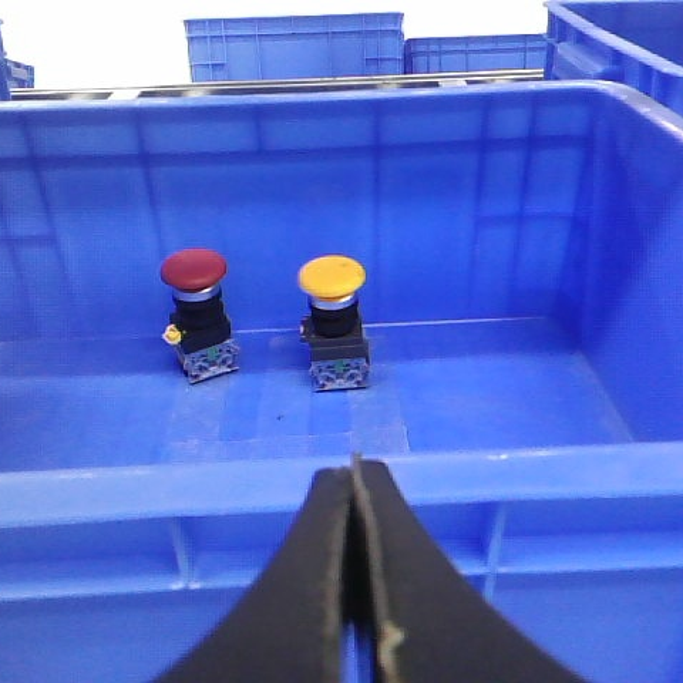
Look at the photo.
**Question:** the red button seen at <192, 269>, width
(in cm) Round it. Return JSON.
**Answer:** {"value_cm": 4}

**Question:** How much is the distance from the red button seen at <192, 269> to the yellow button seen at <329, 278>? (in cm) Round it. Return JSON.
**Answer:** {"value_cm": 8}

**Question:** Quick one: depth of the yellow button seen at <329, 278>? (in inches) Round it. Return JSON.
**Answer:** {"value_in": 15}

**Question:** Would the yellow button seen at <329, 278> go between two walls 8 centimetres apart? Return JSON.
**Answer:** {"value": true}

